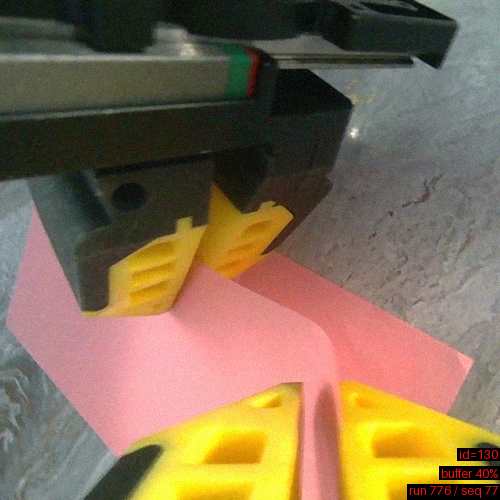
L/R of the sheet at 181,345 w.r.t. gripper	left
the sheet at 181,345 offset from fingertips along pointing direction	3.9 centimetres
